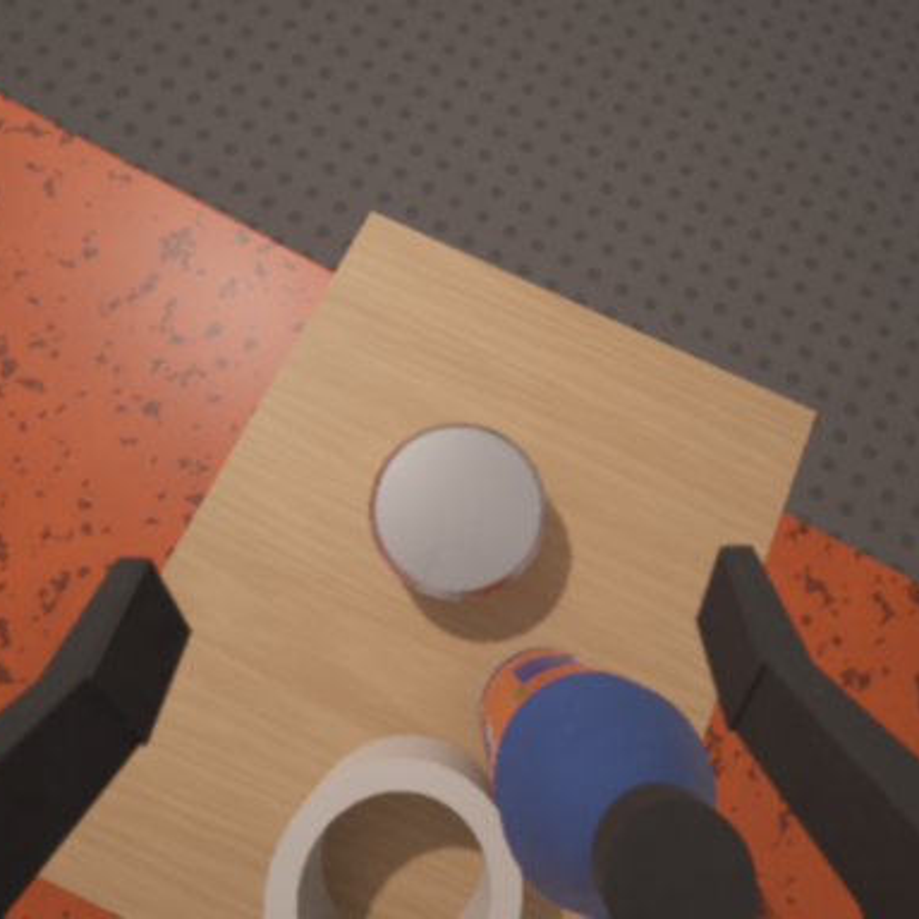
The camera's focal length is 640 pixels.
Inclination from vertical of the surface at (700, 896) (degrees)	90 degrees
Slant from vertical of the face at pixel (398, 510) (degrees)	90 degrees
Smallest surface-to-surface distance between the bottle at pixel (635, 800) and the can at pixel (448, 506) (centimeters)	3 cm
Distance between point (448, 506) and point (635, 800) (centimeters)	18 cm
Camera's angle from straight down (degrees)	13 degrees
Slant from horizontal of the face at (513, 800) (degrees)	65 degrees
